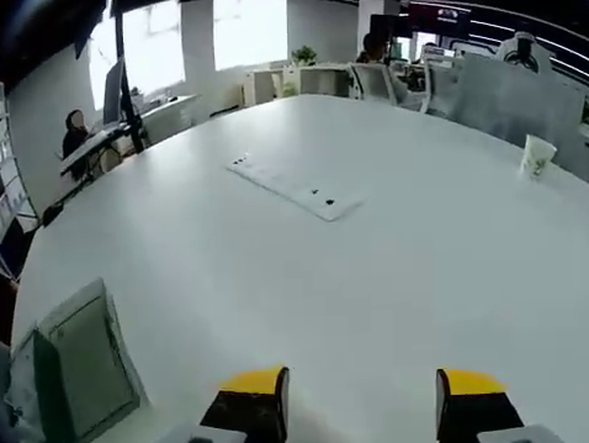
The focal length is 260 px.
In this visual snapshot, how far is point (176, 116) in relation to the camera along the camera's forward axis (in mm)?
2276

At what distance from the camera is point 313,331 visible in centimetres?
18.8

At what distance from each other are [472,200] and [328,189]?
205mm

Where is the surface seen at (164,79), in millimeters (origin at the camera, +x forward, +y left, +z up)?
(3358, 2189, 2281)

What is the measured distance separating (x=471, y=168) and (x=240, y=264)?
41.0 cm

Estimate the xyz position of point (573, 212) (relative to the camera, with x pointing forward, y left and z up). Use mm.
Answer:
(257, -475, 39)

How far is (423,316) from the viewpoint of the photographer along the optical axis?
7.11 inches

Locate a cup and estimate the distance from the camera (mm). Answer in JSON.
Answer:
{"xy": [537, 156], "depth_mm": 323}

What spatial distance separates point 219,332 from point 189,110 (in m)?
4.485

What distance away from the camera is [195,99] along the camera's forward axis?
6.677 ft

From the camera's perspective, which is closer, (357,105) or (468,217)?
(468,217)

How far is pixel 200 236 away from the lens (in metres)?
0.310

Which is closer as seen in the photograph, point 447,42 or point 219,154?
point 219,154

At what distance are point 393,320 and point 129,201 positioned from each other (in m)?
0.497

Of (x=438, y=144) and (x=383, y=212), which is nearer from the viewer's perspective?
(x=383, y=212)

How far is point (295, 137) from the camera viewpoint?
1.809 feet

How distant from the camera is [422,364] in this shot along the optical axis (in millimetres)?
149

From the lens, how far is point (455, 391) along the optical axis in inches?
2.55
